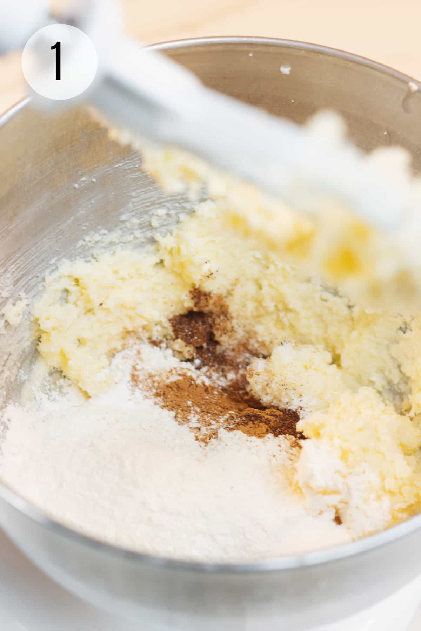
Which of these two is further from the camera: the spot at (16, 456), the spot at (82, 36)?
spot at (16, 456)
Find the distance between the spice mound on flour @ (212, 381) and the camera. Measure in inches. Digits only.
17.0
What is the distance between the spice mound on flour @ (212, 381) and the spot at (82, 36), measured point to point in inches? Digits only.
8.6
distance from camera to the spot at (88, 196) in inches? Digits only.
16.3
